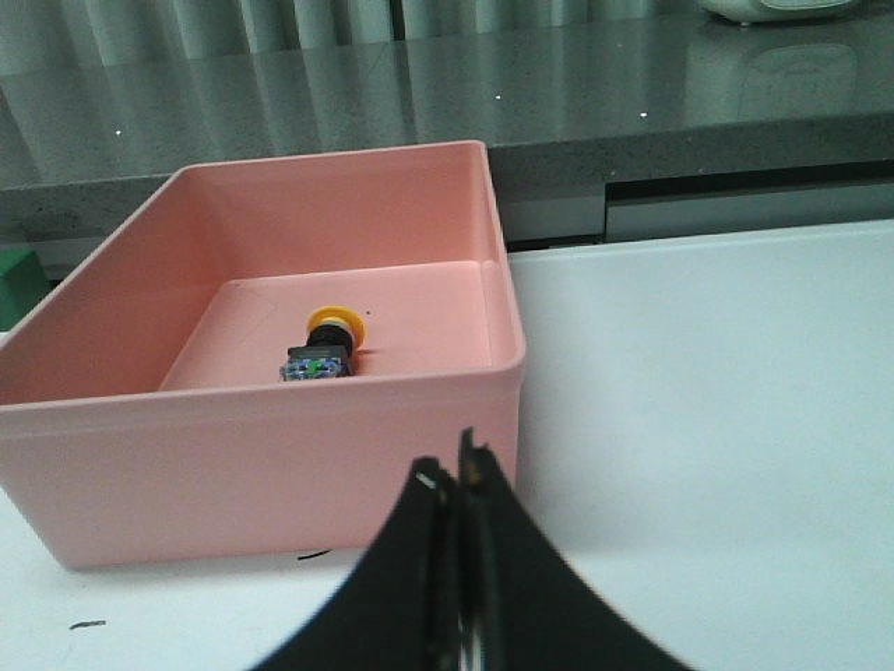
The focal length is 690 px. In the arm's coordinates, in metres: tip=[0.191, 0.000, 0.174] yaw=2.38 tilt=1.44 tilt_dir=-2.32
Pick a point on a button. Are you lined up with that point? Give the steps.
Button: pixel (324, 348)
Going straight down, the gripper lands: below the image
Error right in the image ≈ -0.090 m
Error up in the image ≈ 0.268 m
Image right, in the arm's axes = (cos(yaw), sin(yaw)) = (cos(2.38), sin(2.38)) = (-0.724, 0.690)
Image up, in the arm's axes = (-sin(yaw), cos(yaw)) = (-0.690, -0.724)
Move = error right × image right + error up × image up = -0.090 × (-0.724, 0.690) + 0.268 × (-0.690, -0.724) = (-0.120, -0.256) m
New position = tip + move = (0.191, 0.000) + (-0.120, -0.256) = (0.071, -0.256) m
Length of the move = √((-0.120)² + (-0.256)²) = 0.283 m
Lined up (within 0.02 m)? 0.283 ≥ 0.02, so no
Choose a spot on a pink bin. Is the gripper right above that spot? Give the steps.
Pink bin: pixel (267, 463)
Going straight down, the gripper lands: below the image
Error right in the image ≈ -0.089 m
Error up in the image ≈ 0.139 m
Image right, in the arm's axes = (cos(yaw), sin(yaw)) = (cos(2.38), sin(2.38)) = (-0.724, 0.690)
Image up, in the arm's axes = (-sin(yaw), cos(yaw)) = (-0.690, -0.724)
Move = error right × image right + error up × image up = -0.089 × (-0.724, 0.690) + 0.139 × (-0.690, -0.724) = (-0.031, -0.162) m
New position = tip + move = (0.191, 0.000) + (-0.031, -0.162) = (0.160, -0.162) m
Length of the move = √((-0.031)² + (-0.162)²) = 0.165 m
Lined up (within 0.02 m)? 0.165 ≥ 0.02, so no
